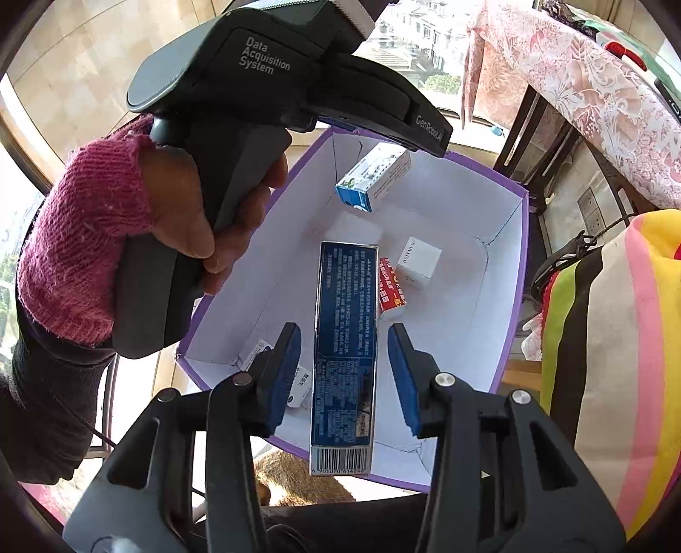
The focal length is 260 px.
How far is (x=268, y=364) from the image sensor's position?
0.090 meters

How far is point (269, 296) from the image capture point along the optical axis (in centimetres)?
29.7

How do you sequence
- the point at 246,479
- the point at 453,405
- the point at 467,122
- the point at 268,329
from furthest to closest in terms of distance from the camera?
the point at 467,122 → the point at 268,329 → the point at 453,405 → the point at 246,479

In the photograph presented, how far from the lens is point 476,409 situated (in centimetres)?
6.3

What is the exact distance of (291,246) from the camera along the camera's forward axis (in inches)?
12.23

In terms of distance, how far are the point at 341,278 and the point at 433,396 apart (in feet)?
0.218

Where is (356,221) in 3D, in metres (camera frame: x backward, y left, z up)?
(-0.334, -0.018, 0.068)

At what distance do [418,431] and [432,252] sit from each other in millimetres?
236

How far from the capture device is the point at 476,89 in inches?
21.23

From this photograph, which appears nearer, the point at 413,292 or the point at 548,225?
the point at 413,292

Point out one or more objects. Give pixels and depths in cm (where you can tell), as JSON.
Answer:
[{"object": "small white cube-shaped carton", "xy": [417, 262], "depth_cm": 27.4}, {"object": "pink knitted cuff", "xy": [106, 202]}]

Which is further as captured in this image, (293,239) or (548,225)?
(548,225)

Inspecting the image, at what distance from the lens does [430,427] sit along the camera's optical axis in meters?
0.065

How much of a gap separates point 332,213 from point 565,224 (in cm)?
88.6

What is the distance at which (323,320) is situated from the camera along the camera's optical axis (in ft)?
0.377

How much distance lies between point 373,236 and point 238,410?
28.3cm

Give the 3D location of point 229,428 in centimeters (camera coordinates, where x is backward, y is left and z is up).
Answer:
(-5.7, 3.1, -4.2)

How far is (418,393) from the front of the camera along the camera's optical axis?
75 mm
